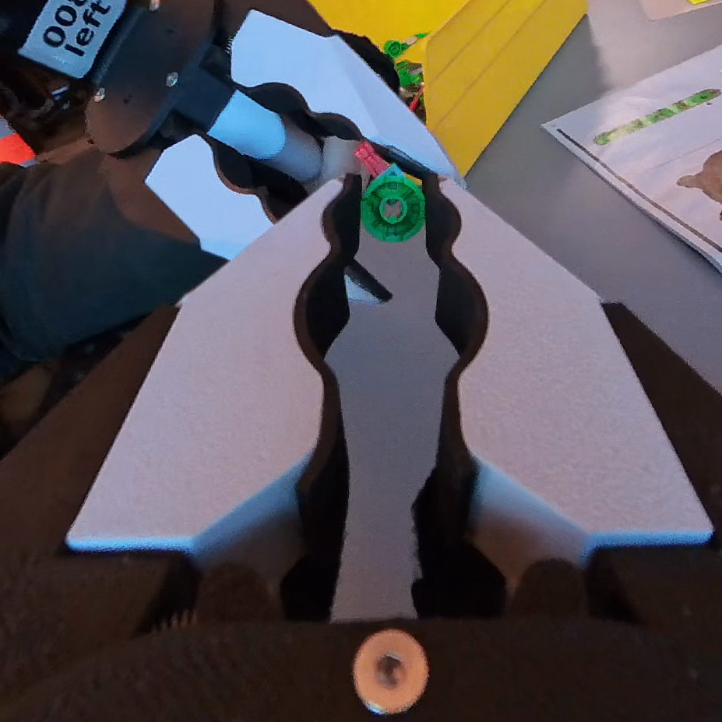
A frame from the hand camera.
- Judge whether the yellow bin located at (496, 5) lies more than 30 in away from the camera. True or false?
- False
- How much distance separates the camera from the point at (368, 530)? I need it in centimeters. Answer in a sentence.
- Relative to the camera, the point at (368, 530) sits at a depth of 26 cm.
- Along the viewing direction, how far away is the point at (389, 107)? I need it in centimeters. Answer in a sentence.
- The point at (389, 107) appears at a camera distance of 16 cm.
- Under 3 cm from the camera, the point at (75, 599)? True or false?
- False
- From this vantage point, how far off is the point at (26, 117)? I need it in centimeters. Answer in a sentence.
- Seen from the camera, the point at (26, 117) lies at a depth of 314 cm.
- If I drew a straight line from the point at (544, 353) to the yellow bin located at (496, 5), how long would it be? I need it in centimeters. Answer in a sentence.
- Measured point to point, the point at (544, 353) and the yellow bin located at (496, 5) are 36 cm apart.
